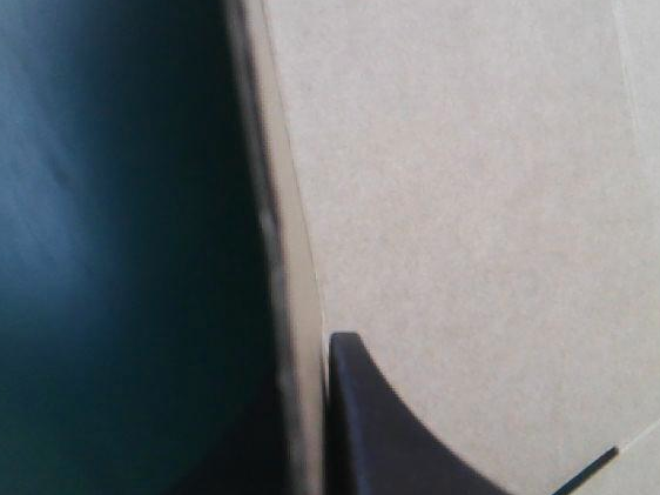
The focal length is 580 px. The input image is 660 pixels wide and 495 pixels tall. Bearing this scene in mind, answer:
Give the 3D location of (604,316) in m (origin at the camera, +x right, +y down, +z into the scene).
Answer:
(0.121, 0.030, 0.264)

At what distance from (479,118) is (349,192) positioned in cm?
7.4

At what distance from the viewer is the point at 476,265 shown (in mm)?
237

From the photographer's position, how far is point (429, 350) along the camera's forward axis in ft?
0.730

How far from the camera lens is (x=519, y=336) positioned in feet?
0.793

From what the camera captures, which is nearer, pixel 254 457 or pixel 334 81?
pixel 254 457

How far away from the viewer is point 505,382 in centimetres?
23.6

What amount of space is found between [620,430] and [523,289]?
0.247 ft

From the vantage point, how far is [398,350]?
21.7cm

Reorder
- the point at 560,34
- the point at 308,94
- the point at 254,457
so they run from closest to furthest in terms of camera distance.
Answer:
the point at 254,457 < the point at 308,94 < the point at 560,34

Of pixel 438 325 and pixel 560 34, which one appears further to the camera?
pixel 560 34

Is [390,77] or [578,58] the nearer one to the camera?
[390,77]

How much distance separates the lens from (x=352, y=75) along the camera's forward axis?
22.1cm

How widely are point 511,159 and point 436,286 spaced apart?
0.070 metres

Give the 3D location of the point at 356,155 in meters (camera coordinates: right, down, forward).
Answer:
(0.010, -0.035, 0.218)

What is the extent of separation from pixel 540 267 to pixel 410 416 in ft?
0.605

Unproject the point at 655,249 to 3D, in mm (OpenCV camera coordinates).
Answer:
(156, 1, 286)

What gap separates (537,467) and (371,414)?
179mm

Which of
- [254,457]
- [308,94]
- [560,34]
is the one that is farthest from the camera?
[560,34]

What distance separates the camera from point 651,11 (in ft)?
1.030

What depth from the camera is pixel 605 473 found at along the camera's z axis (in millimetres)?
250

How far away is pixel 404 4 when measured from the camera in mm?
236

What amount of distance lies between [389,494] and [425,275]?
0.163m
